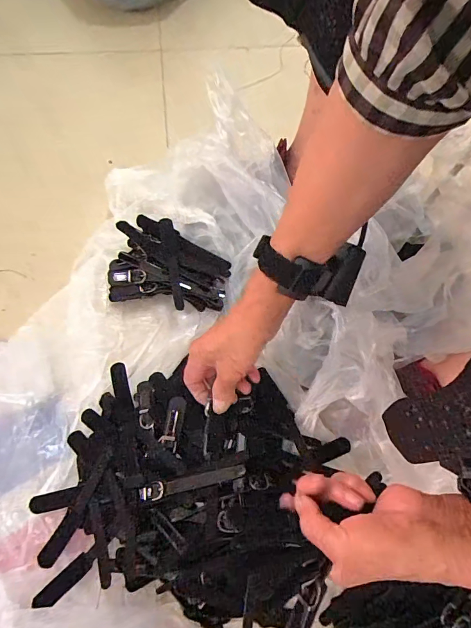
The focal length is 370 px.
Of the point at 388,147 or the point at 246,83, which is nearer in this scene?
the point at 388,147

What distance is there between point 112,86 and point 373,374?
64.5 cm

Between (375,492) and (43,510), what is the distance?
31.7 centimetres

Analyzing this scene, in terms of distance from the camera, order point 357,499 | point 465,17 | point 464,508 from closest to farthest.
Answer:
point 465,17 < point 464,508 < point 357,499

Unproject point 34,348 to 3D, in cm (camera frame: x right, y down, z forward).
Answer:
(-24.3, 4.2, 44.2)

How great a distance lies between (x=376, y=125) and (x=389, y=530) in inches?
10.49

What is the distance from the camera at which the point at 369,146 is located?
0.237m

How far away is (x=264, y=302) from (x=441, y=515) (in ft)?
0.652

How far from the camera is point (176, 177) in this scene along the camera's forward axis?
1.461ft

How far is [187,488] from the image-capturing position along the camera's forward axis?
348mm

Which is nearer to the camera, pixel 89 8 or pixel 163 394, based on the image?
pixel 163 394

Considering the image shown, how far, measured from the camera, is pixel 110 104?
64.8 centimetres

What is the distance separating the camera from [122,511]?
0.346m

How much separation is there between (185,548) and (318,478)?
14.5 centimetres

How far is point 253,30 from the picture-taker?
0.663 m

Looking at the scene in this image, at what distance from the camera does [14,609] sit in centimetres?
30.7

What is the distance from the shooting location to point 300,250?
28.8cm

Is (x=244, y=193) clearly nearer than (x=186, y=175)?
Yes

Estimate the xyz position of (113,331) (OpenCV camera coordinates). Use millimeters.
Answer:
(-153, 21, 460)

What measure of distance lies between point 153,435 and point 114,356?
10.9 cm

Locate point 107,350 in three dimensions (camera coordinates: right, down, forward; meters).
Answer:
(-0.155, 0.045, 0.443)

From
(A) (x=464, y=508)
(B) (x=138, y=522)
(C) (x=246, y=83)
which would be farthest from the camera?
(C) (x=246, y=83)

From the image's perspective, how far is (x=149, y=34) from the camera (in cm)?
65.2
